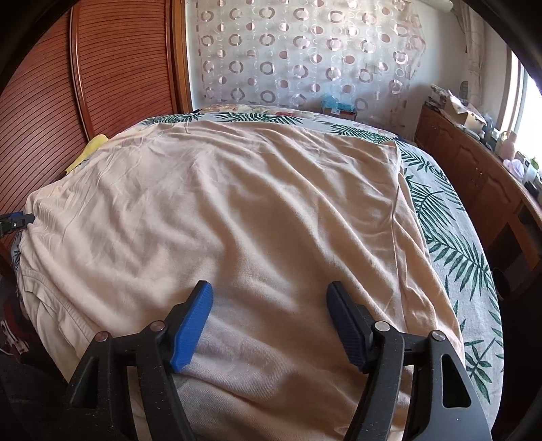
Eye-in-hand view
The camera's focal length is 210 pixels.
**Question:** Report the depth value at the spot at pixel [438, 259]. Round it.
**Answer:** The z-distance from the camera to the spot at pixel [438, 259] is 0.13 m.

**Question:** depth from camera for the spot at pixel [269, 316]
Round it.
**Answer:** From where the picture was taken, the spot at pixel [269, 316] is about 0.10 m away.

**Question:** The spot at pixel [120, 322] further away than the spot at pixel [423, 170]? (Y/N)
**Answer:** N

